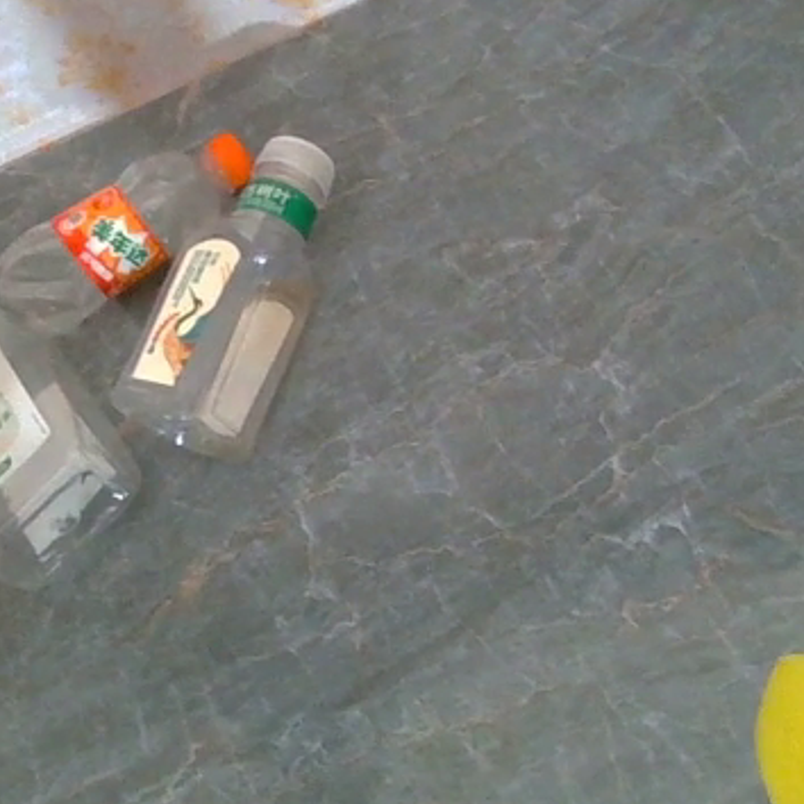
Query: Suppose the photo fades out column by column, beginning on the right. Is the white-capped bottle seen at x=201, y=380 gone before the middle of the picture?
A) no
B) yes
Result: A
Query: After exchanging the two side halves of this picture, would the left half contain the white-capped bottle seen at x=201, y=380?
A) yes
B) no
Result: B
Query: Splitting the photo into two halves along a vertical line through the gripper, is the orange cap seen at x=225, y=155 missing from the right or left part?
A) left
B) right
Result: B
